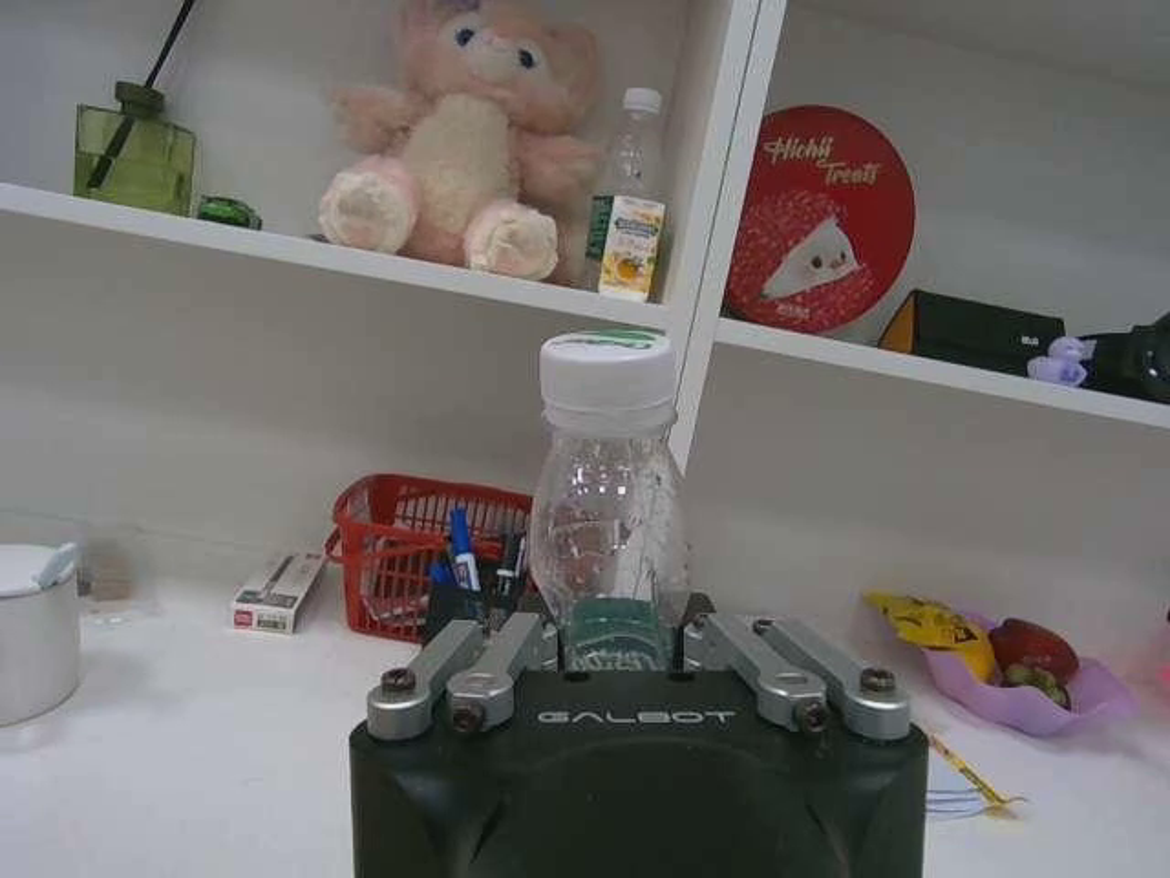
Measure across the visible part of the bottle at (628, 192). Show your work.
Actual size ~ 6.0 cm
Edges: (596, 189), (662, 197)
Apparent size = sqrt((662 - 596)**2 + (197 - 189)**2) = 66 px
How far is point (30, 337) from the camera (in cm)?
75.4
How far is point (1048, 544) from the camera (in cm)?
86.4
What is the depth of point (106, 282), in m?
0.746
